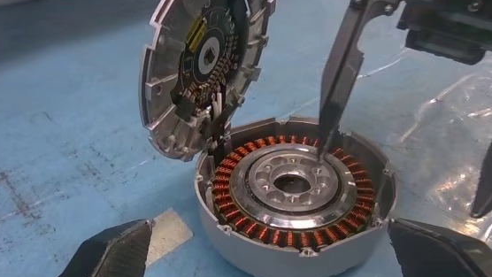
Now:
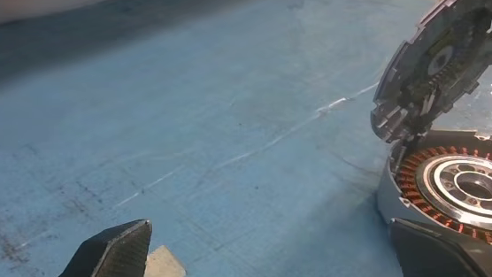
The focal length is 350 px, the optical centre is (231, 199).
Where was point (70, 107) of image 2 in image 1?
[86, 78]
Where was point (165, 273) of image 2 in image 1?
[172, 234]
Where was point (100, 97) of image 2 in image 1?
[116, 69]
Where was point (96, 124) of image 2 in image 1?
[111, 94]
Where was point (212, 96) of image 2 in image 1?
hidden
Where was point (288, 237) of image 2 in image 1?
hidden
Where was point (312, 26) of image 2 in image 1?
[332, 6]
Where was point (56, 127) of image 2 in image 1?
[72, 97]
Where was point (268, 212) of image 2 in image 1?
hidden
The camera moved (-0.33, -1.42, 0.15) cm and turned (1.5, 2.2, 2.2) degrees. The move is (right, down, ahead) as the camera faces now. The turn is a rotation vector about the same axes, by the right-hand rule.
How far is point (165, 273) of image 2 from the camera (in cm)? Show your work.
Match in image 1: (172, 234)
Lens distortion: small
With the camera's turn undone = (172, 234) rotated by (-1.5, -2.2, -2.2) degrees = (159, 246)
Disparity in y = 246 - 273 = -27 px
Pixels from centre = 246 - 199 = 47 px
Depth = (focal length × move down - pixels from centre × move ahead) / disparity = (350 × (-1.42) - 47 × 0.15) / (-27) = (-497 - 7.05) / (-27) = -504.05 / (-27) = 18.7 cm
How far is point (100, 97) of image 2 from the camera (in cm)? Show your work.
Match in image 1: (116, 69)
Lens distortion: small
With the camera's turn undone = (116, 69) rotated by (-1.5, -2.2, -2.2) degrees = (97, 82)
Disparity in y = 82 - 97 = -15 px
Pixels from centre = 82 - 199 = -117 px
Depth = (focal length × move down - pixels from centre × move ahead) / disparity = (350 × (-1.42) - (-117) × 0.15) / (-15) = (-497 - (-17.55)) / (-15) = -479.45 / (-15) = 32.0 cm
